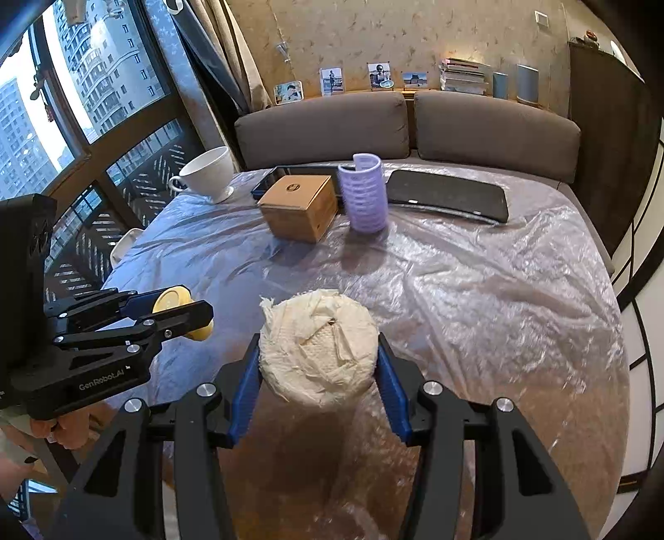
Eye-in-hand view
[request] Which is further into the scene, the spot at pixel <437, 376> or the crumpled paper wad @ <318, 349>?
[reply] Looks like the spot at pixel <437, 376>.
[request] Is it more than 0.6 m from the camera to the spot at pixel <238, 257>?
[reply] no
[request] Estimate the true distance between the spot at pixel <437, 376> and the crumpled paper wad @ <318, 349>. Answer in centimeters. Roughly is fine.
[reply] Estimated: 10 cm.
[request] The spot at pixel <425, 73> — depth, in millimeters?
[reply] It's about 921 mm away.
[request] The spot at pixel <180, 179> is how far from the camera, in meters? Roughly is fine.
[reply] It's 0.32 m away.
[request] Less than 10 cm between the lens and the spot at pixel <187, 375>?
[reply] no
